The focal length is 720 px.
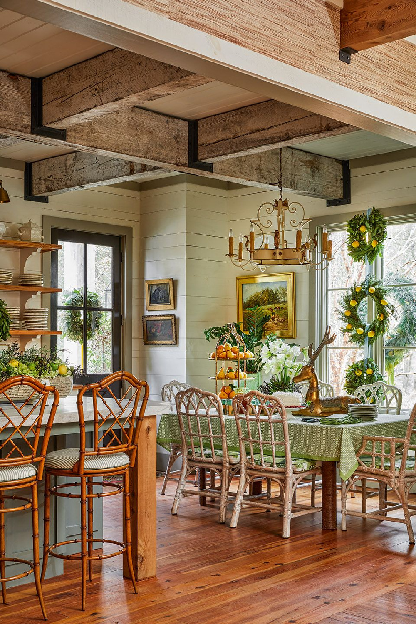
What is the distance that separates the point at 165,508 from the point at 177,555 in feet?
4.37

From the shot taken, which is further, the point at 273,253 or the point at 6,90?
the point at 273,253

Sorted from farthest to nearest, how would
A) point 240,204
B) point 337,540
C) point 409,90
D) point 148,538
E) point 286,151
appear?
1. point 240,204
2. point 286,151
3. point 337,540
4. point 148,538
5. point 409,90

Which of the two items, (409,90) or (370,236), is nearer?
(409,90)

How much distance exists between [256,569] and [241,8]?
118 inches

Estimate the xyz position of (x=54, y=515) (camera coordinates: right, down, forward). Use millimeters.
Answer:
(-874, 1155, 4070)

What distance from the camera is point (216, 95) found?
14.3 ft

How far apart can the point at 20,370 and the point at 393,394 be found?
3345mm

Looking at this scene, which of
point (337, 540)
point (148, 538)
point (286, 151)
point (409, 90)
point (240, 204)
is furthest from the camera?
point (240, 204)

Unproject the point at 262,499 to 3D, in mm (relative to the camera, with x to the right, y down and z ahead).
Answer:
(398, 1375, 5254)

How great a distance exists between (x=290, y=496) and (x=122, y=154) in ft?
8.24

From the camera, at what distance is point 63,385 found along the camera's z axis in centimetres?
422

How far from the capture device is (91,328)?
7242 mm

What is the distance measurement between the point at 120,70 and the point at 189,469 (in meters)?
3.06

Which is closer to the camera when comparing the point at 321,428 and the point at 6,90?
the point at 6,90

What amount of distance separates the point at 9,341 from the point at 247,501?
2.58 m

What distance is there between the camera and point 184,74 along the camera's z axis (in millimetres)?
3381

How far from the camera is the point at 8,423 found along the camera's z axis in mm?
3227

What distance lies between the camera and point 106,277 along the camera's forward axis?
24.3 ft

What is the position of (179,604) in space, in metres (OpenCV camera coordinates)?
(-0.14, 1.43, 3.50)

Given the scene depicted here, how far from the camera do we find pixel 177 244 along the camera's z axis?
7.25m

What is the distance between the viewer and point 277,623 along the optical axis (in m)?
3.25

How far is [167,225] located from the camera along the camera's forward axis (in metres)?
7.35
